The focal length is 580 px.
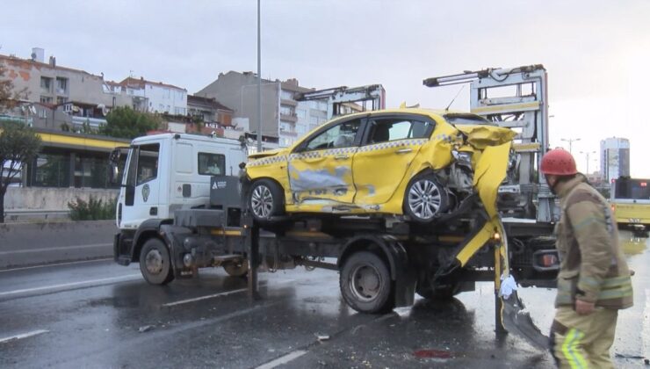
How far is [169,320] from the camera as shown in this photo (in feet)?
24.8

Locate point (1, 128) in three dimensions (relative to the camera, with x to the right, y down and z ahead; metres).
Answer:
(-9.80, -1.69, 17.53)

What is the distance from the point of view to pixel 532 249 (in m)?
6.88

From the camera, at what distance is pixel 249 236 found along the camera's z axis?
904 centimetres

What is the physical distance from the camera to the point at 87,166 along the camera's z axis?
2939cm

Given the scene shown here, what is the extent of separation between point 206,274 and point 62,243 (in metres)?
4.27

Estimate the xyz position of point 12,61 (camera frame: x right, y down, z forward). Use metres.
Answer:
(-37.64, -14.88, 69.81)

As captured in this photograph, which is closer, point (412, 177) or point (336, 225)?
point (412, 177)

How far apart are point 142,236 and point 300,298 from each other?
11.2 feet

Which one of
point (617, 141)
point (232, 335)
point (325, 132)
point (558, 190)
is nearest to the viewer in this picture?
point (558, 190)

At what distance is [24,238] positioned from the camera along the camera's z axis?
1329 centimetres

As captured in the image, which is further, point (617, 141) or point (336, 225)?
point (617, 141)

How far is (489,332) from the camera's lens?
6.88m

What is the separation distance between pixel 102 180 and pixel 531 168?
26478 millimetres

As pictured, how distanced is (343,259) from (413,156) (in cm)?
195

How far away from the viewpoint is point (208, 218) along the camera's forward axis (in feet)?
32.8

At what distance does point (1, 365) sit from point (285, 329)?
3005mm

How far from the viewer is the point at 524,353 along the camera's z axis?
234 inches

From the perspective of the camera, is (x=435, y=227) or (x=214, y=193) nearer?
(x=435, y=227)

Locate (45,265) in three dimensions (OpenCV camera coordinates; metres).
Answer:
(-6.51, 1.89, 13.47)

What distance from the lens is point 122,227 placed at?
11180mm

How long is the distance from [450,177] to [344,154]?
5.30 feet

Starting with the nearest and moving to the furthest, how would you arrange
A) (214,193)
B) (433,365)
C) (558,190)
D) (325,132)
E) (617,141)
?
1. (558,190)
2. (433,365)
3. (325,132)
4. (214,193)
5. (617,141)
